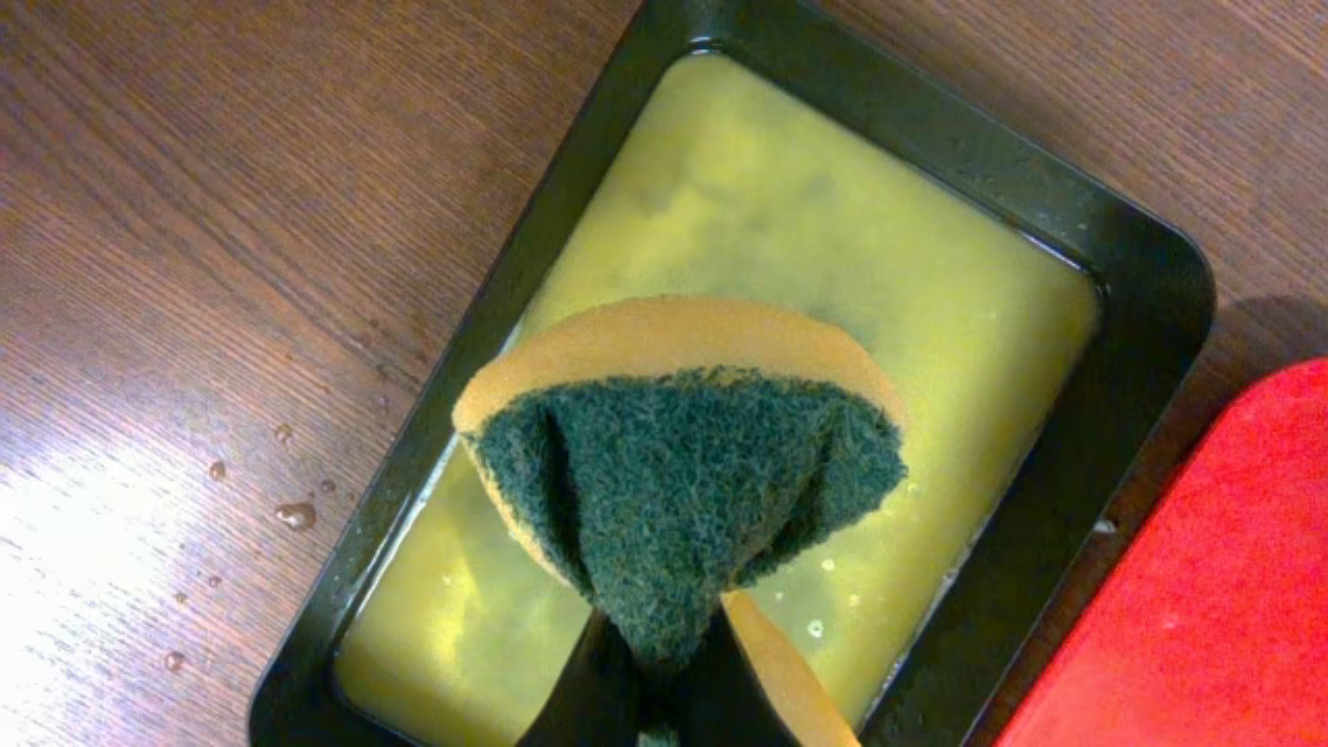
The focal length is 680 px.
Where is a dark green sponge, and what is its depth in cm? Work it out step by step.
Pixel: (679, 476)
Opposite edges: (556, 566), (786, 378)
Size in the image = √((786 − 556)² + (566 − 378)²) = 297 px
Real size ≈ 3.4 cm
Distance = focal length × real size / size in the image = 680 × 3.4 / 297 = 7.8 cm
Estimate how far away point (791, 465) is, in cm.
7.5
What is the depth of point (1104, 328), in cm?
22.9
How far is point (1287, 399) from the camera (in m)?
0.23
